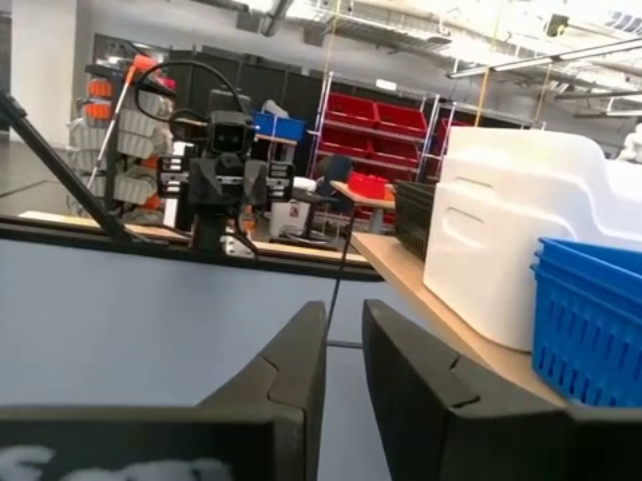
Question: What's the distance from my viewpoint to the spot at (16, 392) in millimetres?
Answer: Roughly 357 millimeters from the viewpoint.

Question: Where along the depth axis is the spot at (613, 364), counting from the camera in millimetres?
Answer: I'd estimate 189 millimeters.

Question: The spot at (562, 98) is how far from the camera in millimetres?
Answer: About 4011 millimeters from the camera.

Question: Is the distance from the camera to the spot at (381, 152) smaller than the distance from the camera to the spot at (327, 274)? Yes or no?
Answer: No

